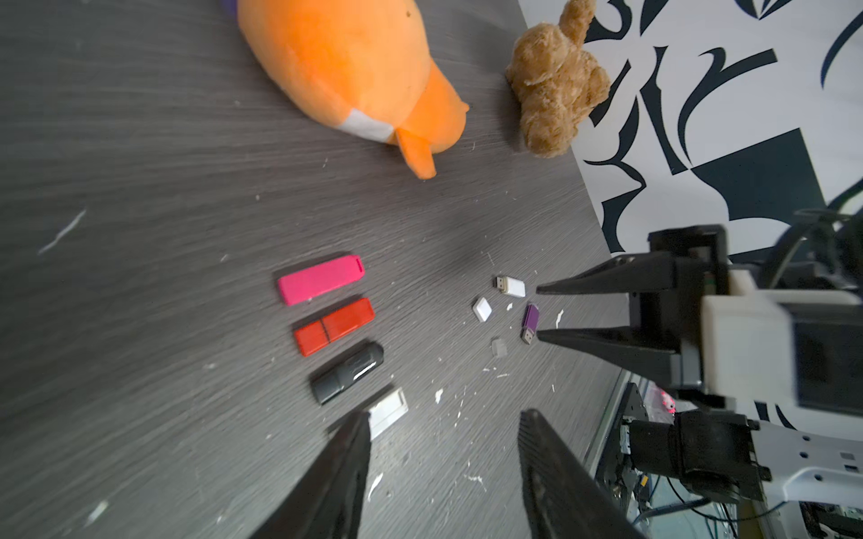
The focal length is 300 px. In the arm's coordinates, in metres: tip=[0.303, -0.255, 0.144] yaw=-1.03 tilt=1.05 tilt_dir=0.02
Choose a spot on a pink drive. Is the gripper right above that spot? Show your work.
Pink drive: pixel (313, 281)
Where the gripper would land: (302, 409)
Gap right in the picture ≈ -0.008 m (measured parallel to the ground, though from here the point appears right of the landing spot)
Gap up in the picture ≈ 0.074 m
Picture right, in the arm's axes = (cos(yaw), sin(yaw)) = (cos(-1.03), sin(-1.03)) = (0.515, -0.857)
Picture up, in the arm's axes = (-sin(yaw), cos(yaw)) = (0.857, 0.515)
Move = gap right × picture right + gap up × picture up = -0.008 × (0.515, -0.857) + 0.074 × (0.857, 0.515) = (0.059, 0.045) m
New position = tip + move = (0.303, -0.255) + (0.059, 0.045) = (0.362, -0.210) m
Length of the move = √(0.059² + 0.045²) = 0.074 m
Lined up (within 0.02 m)? 0.074 ≥ 0.02, so no
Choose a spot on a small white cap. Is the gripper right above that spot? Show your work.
Small white cap: pixel (481, 307)
Where the gripper would land: (302, 409)
Gap right in the picture ≈ 0.160 m
Gap up in the picture ≈ 0.084 m
Picture right, in the arm's axes = (cos(yaw), sin(yaw)) = (cos(-1.03), sin(-1.03)) = (0.515, -0.857)
Picture up, in the arm's axes = (-sin(yaw), cos(yaw)) = (0.857, 0.515)
Move = gap right × picture right + gap up × picture up = 0.160 × (0.515, -0.857) + 0.084 × (0.857, 0.515) = (0.154, -0.094) m
New position = tip + move = (0.303, -0.255) + (0.154, -0.094) = (0.457, -0.349) m
Length of the move = √(0.154² + (-0.094)²) = 0.180 m
Lined up (within 0.02 m)? 0.180 ≥ 0.02, so no
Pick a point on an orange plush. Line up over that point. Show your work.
Orange plush: pixel (343, 53)
Where the gripper would land: (302, 409)
Gap right in the picture ≈ -0.034 m (measured parallel to the ground, though from here the point appears right of the landing spot)
Gap up in the picture ≈ 0.176 m
Picture right, in the arm's axes = (cos(yaw), sin(yaw)) = (cos(-1.03), sin(-1.03)) = (0.515, -0.857)
Picture up, in the arm's axes = (-sin(yaw), cos(yaw)) = (0.857, 0.515)
Move = gap right × picture right + gap up × picture up = -0.034 × (0.515, -0.857) + 0.176 × (0.857, 0.515) = (0.133, 0.120) m
New position = tip + move = (0.303, -0.255) + (0.133, 0.120) = (0.436, -0.135) m
Length of the move = √(0.133² + 0.120²) = 0.179 m
Lined up before moving (within 0.02 m)? 0.179 ≥ 0.02, so no
